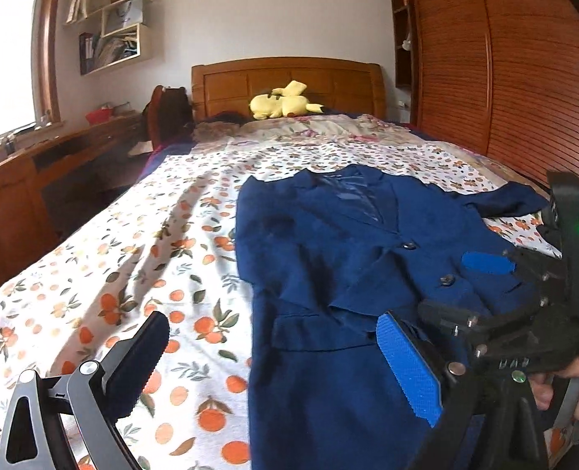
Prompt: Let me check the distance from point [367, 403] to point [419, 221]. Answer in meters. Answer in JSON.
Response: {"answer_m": 0.378}

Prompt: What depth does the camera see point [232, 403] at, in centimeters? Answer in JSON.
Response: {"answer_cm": 17.3}

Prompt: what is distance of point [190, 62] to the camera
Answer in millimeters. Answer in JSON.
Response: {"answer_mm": 1555}

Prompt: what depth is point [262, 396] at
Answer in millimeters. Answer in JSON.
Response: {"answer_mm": 170}

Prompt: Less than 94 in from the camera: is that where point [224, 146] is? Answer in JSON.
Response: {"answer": true}

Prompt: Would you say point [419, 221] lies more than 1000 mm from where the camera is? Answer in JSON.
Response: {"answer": false}

